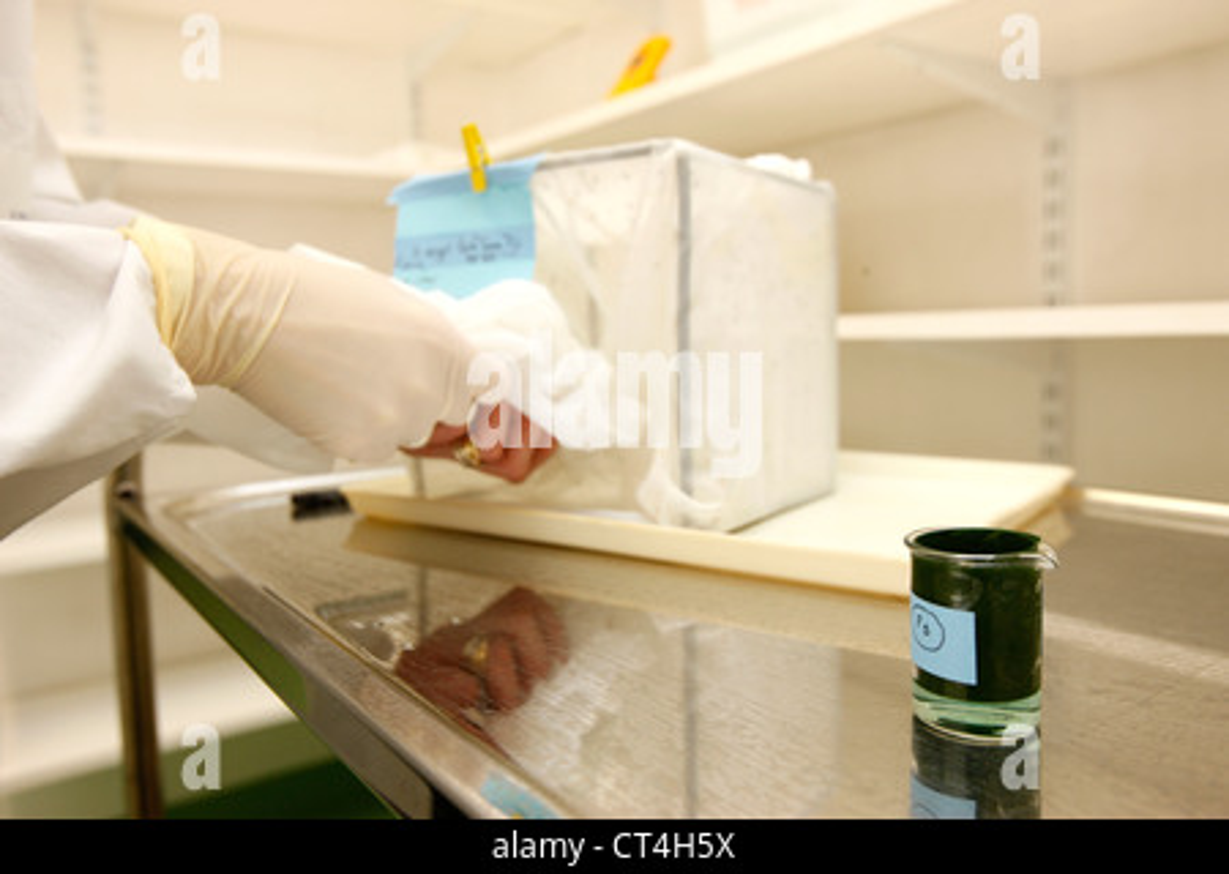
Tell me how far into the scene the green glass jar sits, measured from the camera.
about 0.437 metres
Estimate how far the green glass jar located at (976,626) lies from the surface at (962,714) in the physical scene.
about 0.033 metres
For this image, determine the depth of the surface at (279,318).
about 0.610 metres
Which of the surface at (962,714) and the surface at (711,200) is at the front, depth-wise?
the surface at (962,714)
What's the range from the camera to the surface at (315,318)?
about 0.619 metres
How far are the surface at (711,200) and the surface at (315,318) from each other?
about 0.207 metres
